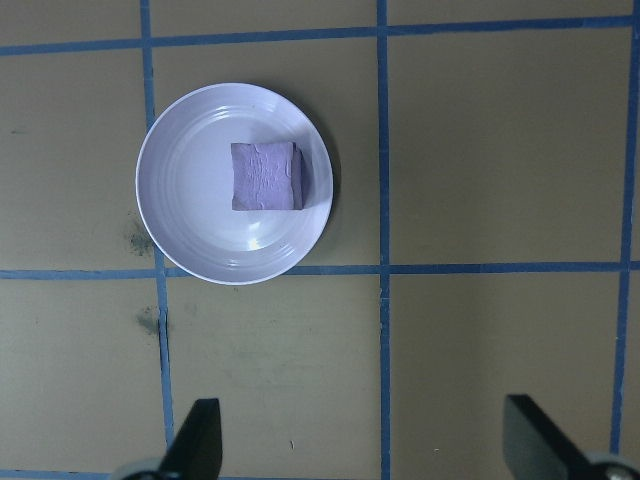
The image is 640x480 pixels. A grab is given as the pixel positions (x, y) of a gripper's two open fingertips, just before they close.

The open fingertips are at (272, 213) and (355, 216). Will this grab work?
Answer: No

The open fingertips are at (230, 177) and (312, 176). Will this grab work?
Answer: Yes

